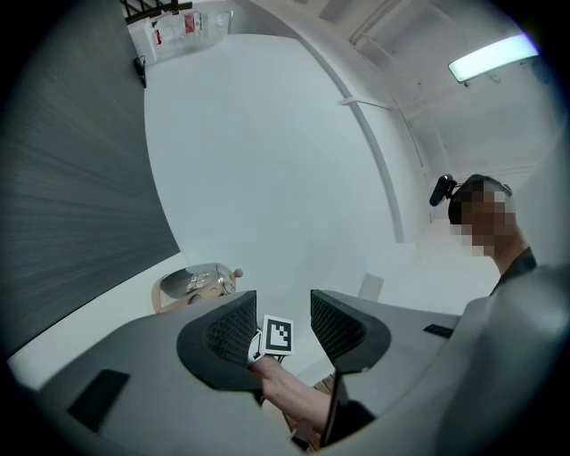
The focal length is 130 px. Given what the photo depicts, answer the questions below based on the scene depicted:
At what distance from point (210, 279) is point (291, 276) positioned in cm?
44.3

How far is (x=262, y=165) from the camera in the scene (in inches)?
23.07

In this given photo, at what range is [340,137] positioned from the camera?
75.8 centimetres

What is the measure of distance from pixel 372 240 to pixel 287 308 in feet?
2.353

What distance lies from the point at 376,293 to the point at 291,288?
1.805 ft

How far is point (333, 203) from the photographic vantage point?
72.2cm

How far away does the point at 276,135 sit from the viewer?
1.999 ft

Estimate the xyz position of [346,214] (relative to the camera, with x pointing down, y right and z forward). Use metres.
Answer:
(-0.064, 0.361, 0.753)

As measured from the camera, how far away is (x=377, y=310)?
0.064 m

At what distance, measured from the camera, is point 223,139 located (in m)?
0.523

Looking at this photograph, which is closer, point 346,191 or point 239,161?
point 239,161

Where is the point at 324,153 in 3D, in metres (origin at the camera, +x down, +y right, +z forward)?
(-0.414, 0.230, 0.709)

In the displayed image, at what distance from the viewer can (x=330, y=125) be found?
0.734 m

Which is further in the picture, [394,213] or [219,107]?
[394,213]

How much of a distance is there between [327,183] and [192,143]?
2.289 ft

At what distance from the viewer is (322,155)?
70.4 centimetres

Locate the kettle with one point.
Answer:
(191,286)

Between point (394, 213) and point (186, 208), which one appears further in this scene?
point (394, 213)
